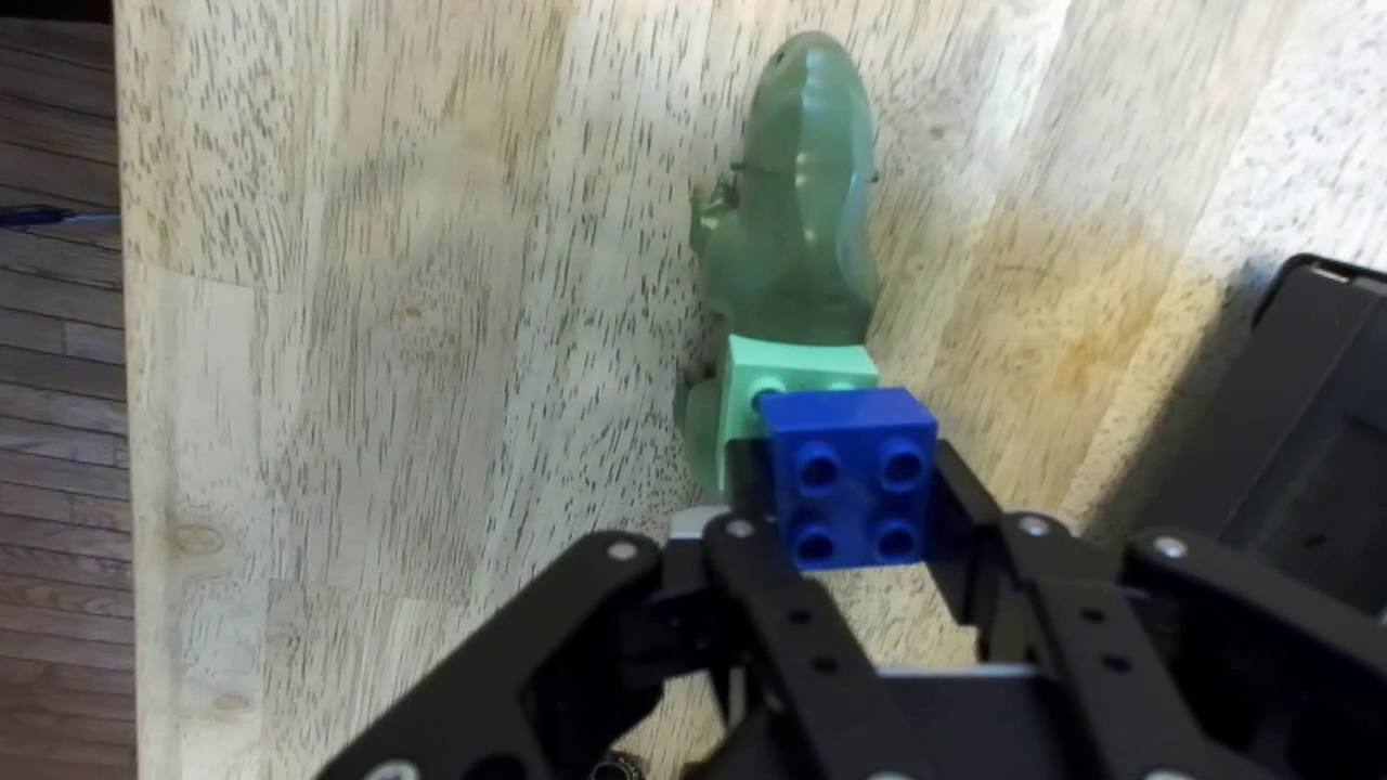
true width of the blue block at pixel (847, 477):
2.9cm
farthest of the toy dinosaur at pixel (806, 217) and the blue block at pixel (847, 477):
the toy dinosaur
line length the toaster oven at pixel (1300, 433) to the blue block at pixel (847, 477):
14.8cm
